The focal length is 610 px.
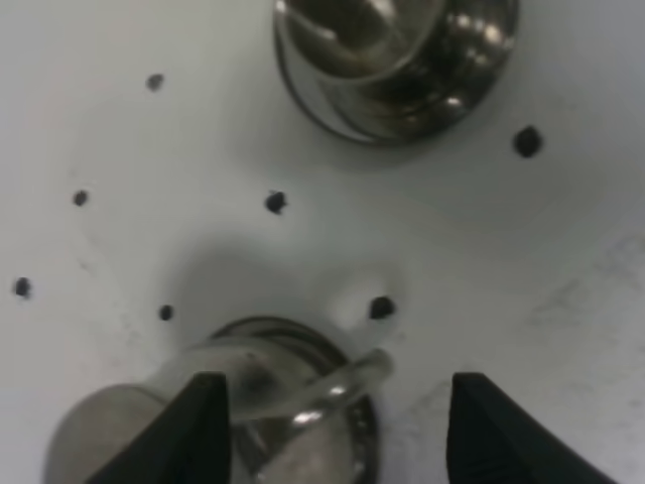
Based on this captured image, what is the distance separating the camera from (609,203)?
0.223 metres

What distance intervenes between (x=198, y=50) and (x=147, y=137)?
4.9cm

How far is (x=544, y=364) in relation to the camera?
9.12 inches

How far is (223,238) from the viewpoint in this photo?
28.5 cm

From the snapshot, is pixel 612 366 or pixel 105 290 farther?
pixel 105 290

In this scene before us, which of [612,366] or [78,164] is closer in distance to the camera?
[612,366]

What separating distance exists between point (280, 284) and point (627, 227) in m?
0.141

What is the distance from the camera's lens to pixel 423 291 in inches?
9.80

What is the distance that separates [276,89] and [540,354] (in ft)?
0.514

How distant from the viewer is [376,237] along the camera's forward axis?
25.7cm

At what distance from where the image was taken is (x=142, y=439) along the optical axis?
93 mm

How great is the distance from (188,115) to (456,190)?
13.2 cm

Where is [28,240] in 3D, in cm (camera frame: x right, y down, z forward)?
(-16.0, -0.2, 33.0)

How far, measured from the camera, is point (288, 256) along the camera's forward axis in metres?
0.272

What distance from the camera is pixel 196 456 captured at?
0.311 feet

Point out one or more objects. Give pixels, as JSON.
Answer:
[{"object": "stainless steel teapot", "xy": [264, 403]}]

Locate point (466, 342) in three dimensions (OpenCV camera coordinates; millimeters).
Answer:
(55, 39, 243)
